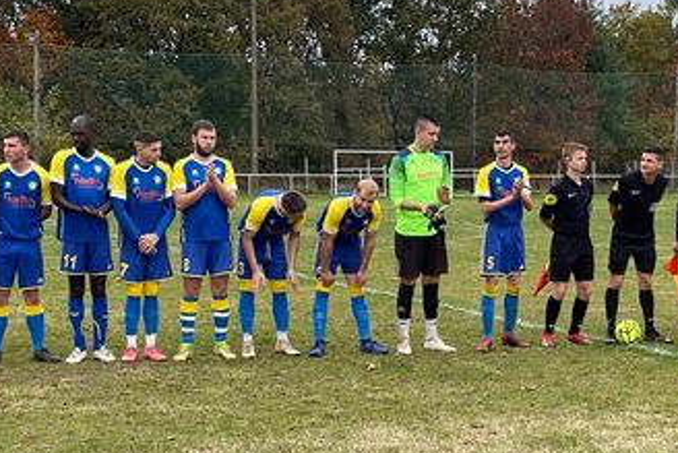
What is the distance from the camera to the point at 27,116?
112 feet

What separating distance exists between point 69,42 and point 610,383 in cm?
4950

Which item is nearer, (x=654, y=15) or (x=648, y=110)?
(x=648, y=110)

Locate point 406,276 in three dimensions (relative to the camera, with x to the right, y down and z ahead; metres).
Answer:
(0.58, 0.43, 9.12)

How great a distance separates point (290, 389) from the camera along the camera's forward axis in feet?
25.1

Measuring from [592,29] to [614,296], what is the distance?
51.9 m

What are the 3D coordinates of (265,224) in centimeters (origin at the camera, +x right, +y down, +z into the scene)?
(-62, -2, 905)

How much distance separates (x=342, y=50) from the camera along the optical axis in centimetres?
5963

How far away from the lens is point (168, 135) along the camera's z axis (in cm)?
3572

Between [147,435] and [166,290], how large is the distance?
23.6ft

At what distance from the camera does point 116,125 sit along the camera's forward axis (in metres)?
35.7

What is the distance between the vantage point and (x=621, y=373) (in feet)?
26.6

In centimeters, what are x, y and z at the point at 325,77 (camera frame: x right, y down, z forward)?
(-48, -547, 3936)

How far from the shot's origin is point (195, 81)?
37.2 metres

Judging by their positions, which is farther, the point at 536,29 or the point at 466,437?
the point at 536,29

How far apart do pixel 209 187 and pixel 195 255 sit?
59 centimetres

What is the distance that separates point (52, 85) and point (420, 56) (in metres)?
32.2

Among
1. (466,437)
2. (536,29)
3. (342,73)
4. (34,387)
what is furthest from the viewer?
(536,29)

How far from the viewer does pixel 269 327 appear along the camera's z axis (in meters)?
10.7

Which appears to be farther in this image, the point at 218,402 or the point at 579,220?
the point at 579,220

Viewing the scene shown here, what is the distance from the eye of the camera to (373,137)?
4006cm

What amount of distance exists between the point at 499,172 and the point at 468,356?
65.0 inches

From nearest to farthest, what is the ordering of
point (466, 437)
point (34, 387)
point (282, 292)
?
1. point (466, 437)
2. point (34, 387)
3. point (282, 292)
